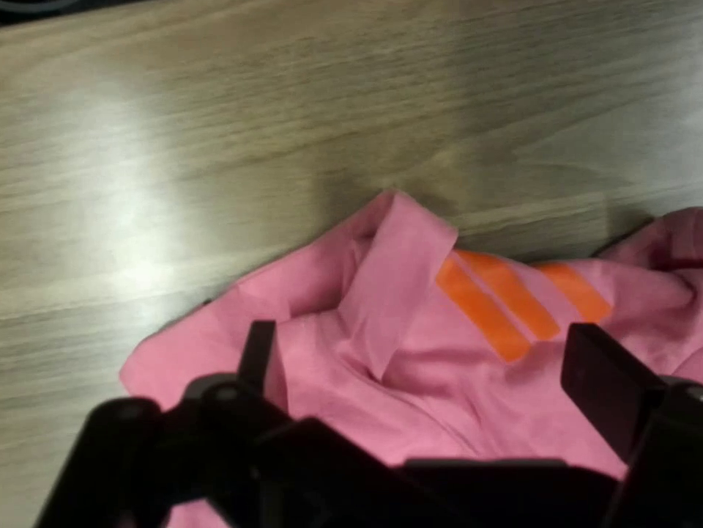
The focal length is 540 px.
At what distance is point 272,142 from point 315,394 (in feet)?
0.343

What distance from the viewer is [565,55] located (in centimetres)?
22.4

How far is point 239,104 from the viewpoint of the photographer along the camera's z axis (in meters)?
0.221

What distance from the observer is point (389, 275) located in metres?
0.197

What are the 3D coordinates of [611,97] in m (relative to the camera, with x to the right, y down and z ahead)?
(0.106, -0.068, 0.227)

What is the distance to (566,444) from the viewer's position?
22.5 cm

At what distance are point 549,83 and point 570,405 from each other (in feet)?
0.431

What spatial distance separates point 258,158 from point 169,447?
0.142 m

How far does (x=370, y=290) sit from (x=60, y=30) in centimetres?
16.6

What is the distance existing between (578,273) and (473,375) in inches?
2.27

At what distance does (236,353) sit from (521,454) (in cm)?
12.2

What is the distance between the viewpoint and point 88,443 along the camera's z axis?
0.313ft

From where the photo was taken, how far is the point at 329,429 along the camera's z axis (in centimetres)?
9.6

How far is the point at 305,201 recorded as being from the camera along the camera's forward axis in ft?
0.742

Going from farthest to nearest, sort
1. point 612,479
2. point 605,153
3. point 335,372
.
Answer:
point 605,153 > point 335,372 > point 612,479

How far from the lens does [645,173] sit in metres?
0.231

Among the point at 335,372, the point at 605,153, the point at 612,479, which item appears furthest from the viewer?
the point at 605,153

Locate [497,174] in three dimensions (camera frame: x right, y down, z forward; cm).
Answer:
(6.1, -3.7, 22.8)

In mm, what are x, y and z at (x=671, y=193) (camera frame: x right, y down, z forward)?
(133, -29, 233)

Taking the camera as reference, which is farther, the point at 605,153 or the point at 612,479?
the point at 605,153

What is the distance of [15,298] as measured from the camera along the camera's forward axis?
22.6 centimetres

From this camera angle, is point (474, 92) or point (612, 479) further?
point (474, 92)
